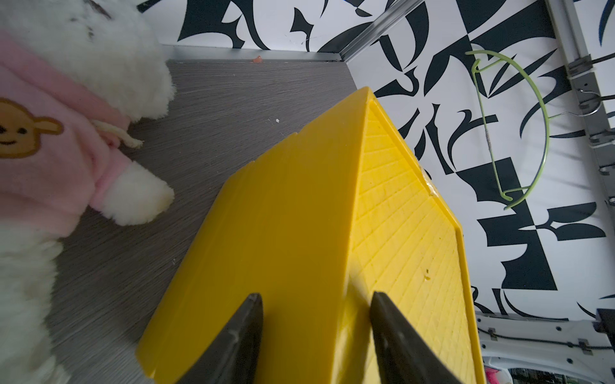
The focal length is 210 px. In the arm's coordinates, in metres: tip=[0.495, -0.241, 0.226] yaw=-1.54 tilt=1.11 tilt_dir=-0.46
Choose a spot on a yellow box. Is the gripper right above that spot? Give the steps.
Yellow box: pixel (330, 223)
Spot straight below the gripper: (313, 306)
Gap right in the picture ~ 0.001 m
Gap up in the picture ~ 0.033 m
Picture right, in the arm's axes = (cos(yaw), sin(yaw)) = (cos(-1.54), sin(-1.54)) = (0.031, -1.000)
Picture up, in the arm's axes = (-sin(yaw), cos(yaw)) = (1.000, 0.031)
Move = gap right * picture right + gap up * picture up = 0.001 * (0.031, -1.000) + 0.033 * (1.000, 0.031) = (0.033, 0.000) m
New position = tip + move = (0.495, -0.241) + (0.033, 0.000) = (0.528, -0.241) m
Distance to move = sqrt(0.033**2 + 0.000**2) = 0.033 m
Lined up (within 0.02 m)? 0.033 >= 0.02, so no
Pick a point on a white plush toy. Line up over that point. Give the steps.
White plush toy: pixel (86, 77)
Spot straight below the gripper: (313, 306)
Gap right in the picture ~ -0.115 m
Gap up in the picture ~ 0.130 m
Picture right, in the arm's axes = (cos(yaw), sin(yaw)) = (cos(-1.54), sin(-1.54)) = (0.031, -1.000)
Picture up, in the arm's axes = (-sin(yaw), cos(yaw)) = (1.000, 0.031)
Move = gap right * picture right + gap up * picture up = -0.115 * (0.031, -1.000) + 0.130 * (1.000, 0.031) = (0.126, 0.119) m
New position = tip + move = (0.495, -0.241) + (0.126, 0.119) = (0.621, -0.122) m
Distance to move = sqrt(0.126**2 + 0.119**2) = 0.173 m
Lined up already (within 0.02 m)? 0.173 >= 0.02, so no
